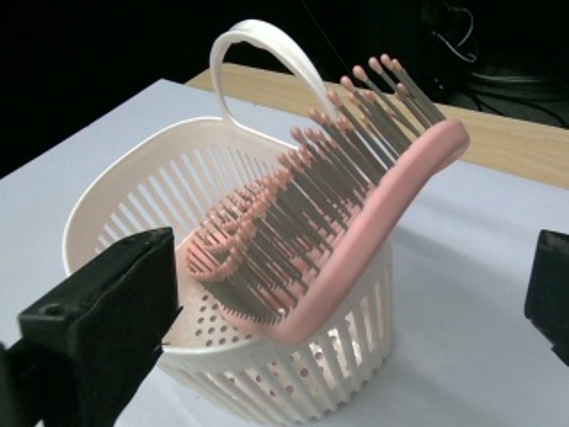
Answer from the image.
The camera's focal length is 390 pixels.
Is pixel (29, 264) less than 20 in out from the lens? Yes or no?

yes

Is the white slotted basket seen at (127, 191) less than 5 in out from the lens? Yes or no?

no

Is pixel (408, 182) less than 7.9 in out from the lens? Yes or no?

yes

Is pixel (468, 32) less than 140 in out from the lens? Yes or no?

yes

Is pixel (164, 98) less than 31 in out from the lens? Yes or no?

yes

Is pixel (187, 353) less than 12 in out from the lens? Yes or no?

yes

